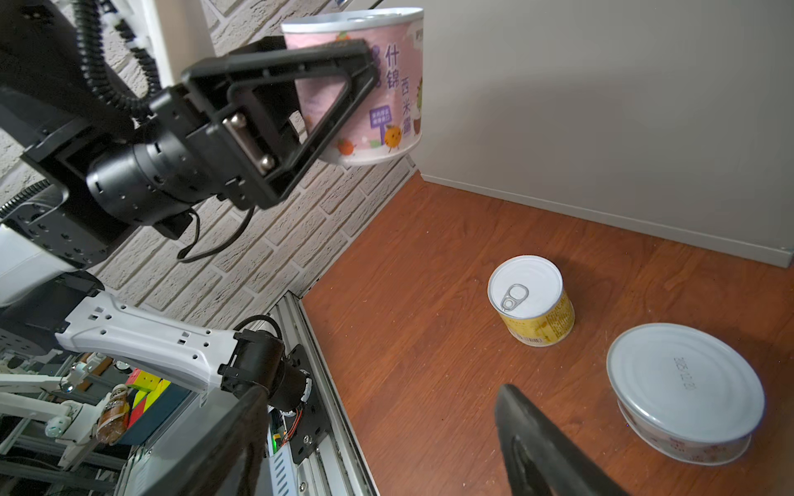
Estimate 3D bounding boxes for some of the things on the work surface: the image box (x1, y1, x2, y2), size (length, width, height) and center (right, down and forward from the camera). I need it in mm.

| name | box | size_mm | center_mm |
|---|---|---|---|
| yellow tin can | [488, 255, 575, 347] | [72, 70, 63] | [154, 59, 327] |

